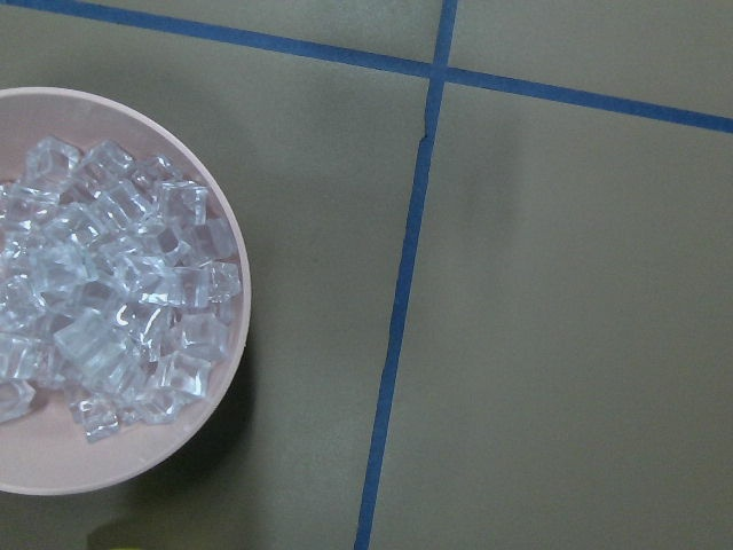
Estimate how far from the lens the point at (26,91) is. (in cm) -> 25.5
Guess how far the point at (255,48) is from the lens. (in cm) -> 35.5
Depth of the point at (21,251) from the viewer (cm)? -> 29.5
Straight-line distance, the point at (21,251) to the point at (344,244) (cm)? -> 19.0
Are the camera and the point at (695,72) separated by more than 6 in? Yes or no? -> Yes
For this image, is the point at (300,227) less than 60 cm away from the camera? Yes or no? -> Yes
